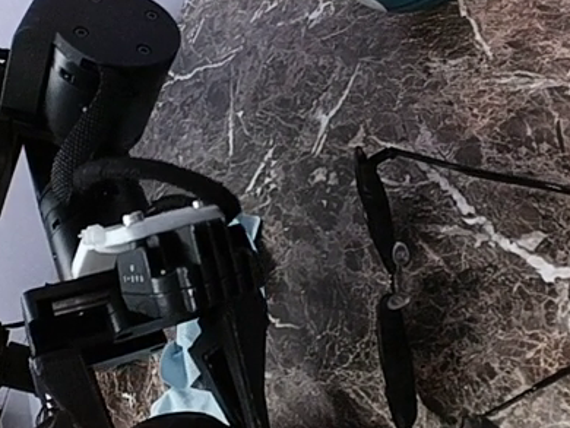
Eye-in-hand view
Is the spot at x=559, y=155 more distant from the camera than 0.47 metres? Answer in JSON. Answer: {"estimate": false}
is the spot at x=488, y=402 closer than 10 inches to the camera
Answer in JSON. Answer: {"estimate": true}
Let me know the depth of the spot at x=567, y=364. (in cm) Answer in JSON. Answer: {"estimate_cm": 16.7}
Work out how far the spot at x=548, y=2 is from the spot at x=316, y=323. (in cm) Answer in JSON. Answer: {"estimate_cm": 21.9}
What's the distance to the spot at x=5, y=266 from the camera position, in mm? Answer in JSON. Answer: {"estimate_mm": 732}
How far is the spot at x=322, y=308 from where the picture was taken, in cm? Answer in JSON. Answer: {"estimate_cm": 28.1}
